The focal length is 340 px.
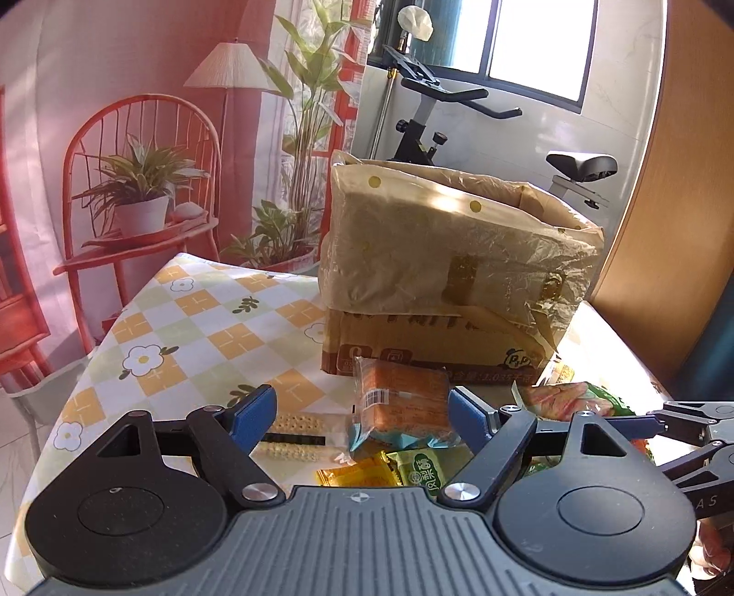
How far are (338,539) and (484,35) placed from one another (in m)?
1.805

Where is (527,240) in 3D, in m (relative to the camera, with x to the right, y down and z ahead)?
(0.155, -0.065, 0.288)

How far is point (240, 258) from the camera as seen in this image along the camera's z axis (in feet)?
3.150

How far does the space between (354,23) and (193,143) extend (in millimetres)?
622

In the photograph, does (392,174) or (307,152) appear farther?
(307,152)

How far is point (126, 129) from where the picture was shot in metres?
0.521

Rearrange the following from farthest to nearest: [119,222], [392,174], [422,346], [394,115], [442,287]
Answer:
1. [394,115]
2. [119,222]
3. [422,346]
4. [442,287]
5. [392,174]

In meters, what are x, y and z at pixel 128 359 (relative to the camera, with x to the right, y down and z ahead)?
(-0.285, 0.060, 0.349)

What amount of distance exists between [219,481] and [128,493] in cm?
2.1

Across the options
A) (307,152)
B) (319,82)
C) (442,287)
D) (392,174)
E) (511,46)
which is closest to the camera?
(392,174)

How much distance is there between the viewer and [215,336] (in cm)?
41.2

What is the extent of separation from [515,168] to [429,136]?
0.434 m

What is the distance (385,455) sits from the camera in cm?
30.0

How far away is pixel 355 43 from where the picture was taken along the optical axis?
0.827 meters

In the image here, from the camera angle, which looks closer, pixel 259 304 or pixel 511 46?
pixel 259 304

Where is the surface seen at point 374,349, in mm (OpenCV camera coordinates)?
(14, 42, 366)

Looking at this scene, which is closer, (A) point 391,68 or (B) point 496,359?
(B) point 496,359

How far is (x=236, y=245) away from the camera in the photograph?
0.928m

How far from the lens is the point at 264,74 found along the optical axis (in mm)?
698

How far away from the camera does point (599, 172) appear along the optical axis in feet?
2.435

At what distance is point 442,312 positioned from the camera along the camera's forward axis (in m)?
0.336

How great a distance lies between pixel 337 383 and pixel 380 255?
0.526ft

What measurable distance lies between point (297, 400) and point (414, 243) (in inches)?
7.90
